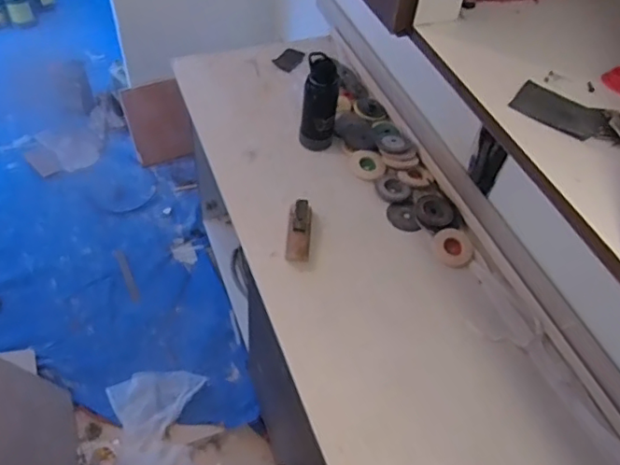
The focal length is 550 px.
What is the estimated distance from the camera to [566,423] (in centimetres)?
110.8

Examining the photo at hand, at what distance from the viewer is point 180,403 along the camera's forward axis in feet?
6.25

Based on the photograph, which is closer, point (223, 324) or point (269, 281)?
point (269, 281)

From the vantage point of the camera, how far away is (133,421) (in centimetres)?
184.9

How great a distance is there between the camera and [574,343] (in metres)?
1.18

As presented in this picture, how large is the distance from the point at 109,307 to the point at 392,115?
132.6 centimetres

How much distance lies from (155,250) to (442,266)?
4.746ft

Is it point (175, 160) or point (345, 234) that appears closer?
point (345, 234)

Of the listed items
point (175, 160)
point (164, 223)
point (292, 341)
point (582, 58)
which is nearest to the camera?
point (582, 58)

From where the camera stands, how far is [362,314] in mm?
1203

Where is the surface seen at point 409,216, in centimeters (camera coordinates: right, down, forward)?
(25.1, -4.1, 137.9)

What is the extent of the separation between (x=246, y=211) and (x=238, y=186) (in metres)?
0.08

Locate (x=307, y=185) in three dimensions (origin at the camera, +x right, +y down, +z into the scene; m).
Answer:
(-0.006, -0.122, 1.420)

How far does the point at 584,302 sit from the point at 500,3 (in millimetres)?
696

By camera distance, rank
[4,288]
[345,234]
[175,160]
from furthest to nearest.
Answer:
[175,160] → [4,288] → [345,234]

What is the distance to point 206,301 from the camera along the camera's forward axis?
7.452 ft

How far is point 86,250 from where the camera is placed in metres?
2.30

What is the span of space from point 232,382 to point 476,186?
115.4 cm

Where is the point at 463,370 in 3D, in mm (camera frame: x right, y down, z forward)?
(327, 293, 1164)

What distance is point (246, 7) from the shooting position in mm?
2362

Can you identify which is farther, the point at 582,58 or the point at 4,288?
the point at 4,288

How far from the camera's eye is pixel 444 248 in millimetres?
1314

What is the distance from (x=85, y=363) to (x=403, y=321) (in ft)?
4.43
